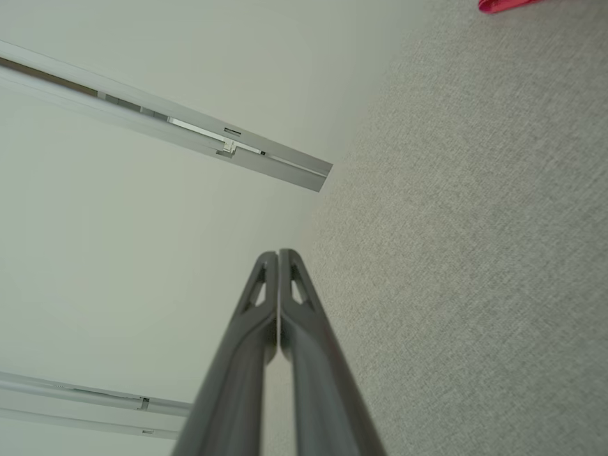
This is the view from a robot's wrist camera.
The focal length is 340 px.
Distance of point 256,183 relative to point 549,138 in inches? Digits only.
25.5
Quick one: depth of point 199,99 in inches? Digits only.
26.4
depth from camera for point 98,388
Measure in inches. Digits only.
44.3
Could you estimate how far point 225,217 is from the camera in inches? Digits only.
32.6
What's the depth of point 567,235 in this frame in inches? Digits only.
6.5
